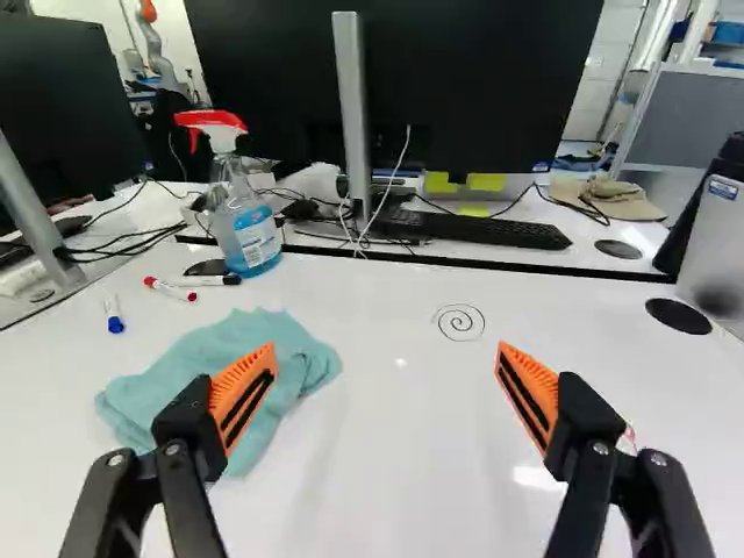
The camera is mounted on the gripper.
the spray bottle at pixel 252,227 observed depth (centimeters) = 48.4
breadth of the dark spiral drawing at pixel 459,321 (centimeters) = 7.5
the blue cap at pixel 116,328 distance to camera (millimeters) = 396
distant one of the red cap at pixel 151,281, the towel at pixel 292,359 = red cap
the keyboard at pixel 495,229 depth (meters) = 0.626
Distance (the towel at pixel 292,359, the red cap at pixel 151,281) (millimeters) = 370
